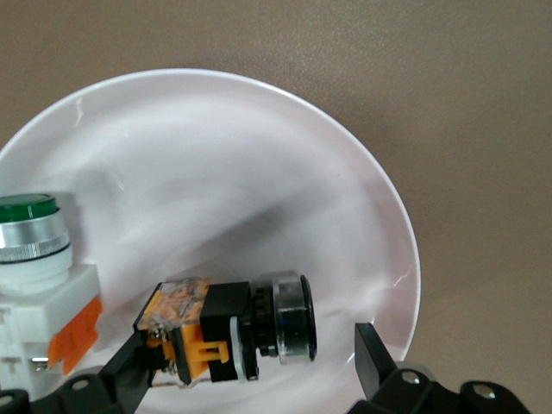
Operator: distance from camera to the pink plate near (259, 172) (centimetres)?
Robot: The pink plate near (259, 172) lies at roughly 14.0 cm from the camera.
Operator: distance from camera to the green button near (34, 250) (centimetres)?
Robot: The green button near (34, 250) lies at roughly 11.9 cm from the camera.
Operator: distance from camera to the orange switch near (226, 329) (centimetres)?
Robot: The orange switch near (226, 329) lies at roughly 12.2 cm from the camera.
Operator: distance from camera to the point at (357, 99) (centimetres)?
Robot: The point at (357, 99) lies at roughly 13.6 cm from the camera.
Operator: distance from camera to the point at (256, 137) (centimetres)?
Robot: The point at (256, 137) lies at roughly 13.6 cm from the camera.
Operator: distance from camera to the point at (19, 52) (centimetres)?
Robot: The point at (19, 52) lies at roughly 12.7 cm from the camera.
